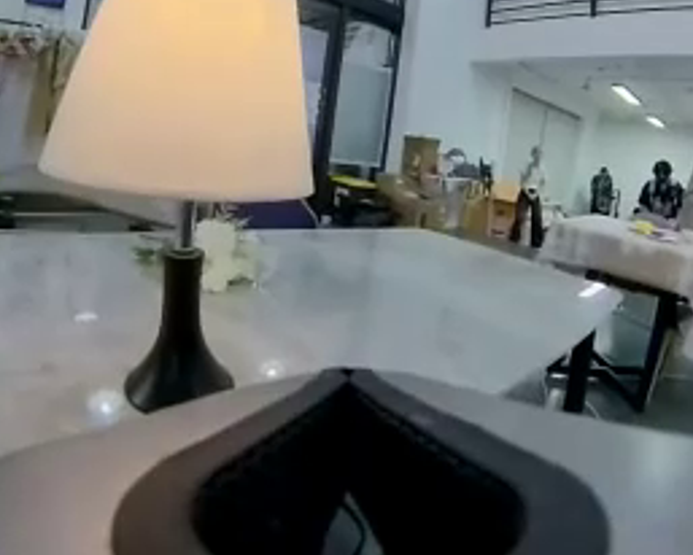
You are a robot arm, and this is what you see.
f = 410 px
lamp (x, y) - 182,68
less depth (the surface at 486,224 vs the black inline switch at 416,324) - No black inline switch in this image
